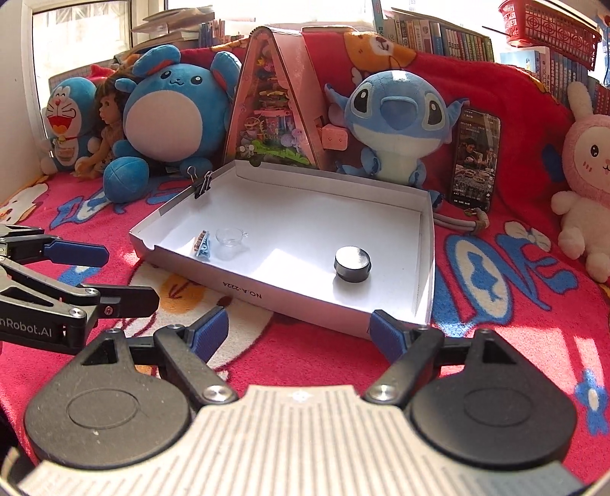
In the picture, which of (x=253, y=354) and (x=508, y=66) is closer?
(x=253, y=354)

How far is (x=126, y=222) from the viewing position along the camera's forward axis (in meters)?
0.343

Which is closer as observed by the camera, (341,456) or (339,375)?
(341,456)

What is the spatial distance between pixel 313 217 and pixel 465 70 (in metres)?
0.359

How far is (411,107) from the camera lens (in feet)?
0.996

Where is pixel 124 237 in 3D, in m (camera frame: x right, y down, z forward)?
(-0.229, -0.007, 0.318)

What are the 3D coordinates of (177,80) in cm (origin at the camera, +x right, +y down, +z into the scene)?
(-20.1, -26.4, 37.7)

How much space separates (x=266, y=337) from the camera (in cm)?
22.0

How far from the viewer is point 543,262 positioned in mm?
278

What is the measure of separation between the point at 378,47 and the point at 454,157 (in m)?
0.216

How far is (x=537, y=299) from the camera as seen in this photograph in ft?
0.769

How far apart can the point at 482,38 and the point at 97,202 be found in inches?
28.94

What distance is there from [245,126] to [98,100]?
35.4cm

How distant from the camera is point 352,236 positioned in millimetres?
325

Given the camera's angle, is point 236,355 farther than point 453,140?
No

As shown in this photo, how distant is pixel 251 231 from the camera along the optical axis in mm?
330

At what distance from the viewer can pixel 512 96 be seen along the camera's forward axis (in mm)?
315

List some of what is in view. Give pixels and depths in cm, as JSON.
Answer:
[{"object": "round black puck", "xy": [353, 263], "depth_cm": 26.0}]
